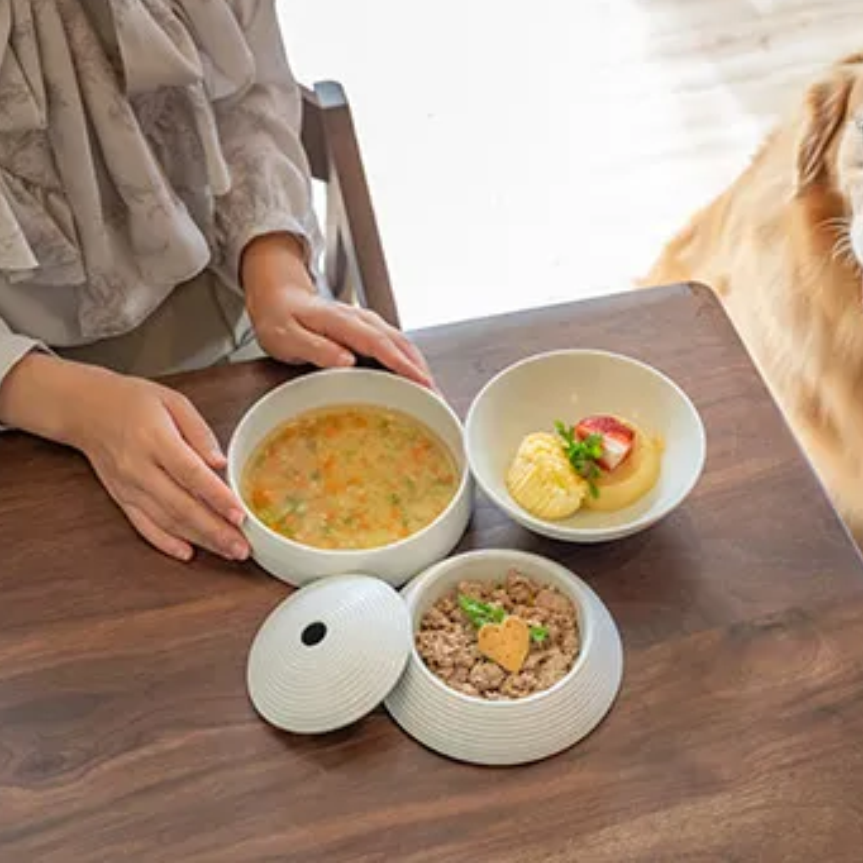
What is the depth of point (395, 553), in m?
0.871
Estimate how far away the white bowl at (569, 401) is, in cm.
91.8
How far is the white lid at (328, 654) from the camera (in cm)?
75.6
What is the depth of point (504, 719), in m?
0.748
